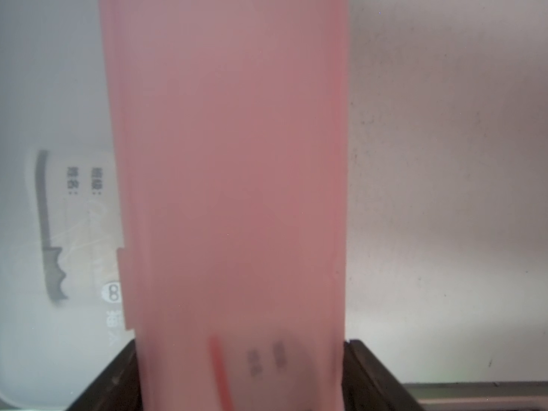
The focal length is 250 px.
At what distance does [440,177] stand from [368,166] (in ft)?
0.161

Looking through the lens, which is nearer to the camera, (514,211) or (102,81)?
(102,81)

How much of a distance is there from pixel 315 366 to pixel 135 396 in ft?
0.212

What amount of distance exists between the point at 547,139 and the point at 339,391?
0.205m

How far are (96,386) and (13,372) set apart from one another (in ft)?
0.356

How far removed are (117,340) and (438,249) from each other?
195mm

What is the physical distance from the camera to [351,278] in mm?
156

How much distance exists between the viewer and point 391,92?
15.0 cm

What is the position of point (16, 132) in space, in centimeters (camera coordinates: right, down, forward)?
(-11.7, -3.1, 10.5)

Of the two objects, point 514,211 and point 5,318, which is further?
point 514,211

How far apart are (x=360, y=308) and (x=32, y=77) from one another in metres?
0.204

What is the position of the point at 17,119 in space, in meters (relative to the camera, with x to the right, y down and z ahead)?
(-0.116, -0.036, 0.105)

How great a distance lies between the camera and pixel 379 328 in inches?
6.50

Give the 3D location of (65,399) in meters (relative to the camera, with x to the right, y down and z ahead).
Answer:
(-0.110, 0.095, 0.121)

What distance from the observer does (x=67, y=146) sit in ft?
0.364

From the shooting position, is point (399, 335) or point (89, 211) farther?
point (399, 335)

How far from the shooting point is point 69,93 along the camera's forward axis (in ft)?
0.358

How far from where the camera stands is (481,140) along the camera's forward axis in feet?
0.549

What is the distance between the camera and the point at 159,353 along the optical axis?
2.97 inches

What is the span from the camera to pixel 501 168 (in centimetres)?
17.4

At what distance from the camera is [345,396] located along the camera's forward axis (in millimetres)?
83
